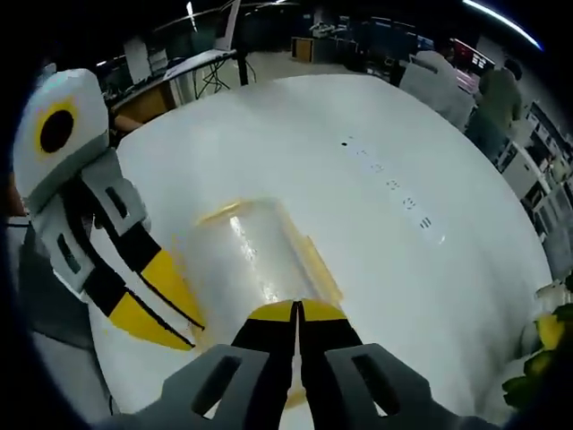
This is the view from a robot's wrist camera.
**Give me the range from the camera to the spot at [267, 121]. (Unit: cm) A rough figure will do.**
The spot at [267, 121] is at a depth of 40 cm.

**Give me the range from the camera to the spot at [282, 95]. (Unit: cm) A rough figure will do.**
The spot at [282, 95] is at a depth of 49 cm.

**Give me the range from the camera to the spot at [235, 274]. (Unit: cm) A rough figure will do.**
The spot at [235, 274] is at a depth of 21 cm.

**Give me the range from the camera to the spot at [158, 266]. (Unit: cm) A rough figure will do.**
The spot at [158, 266] is at a depth of 8 cm.

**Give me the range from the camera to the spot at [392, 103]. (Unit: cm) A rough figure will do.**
The spot at [392, 103] is at a depth of 51 cm.

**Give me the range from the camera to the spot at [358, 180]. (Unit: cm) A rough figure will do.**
The spot at [358, 180] is at a depth of 29 cm.

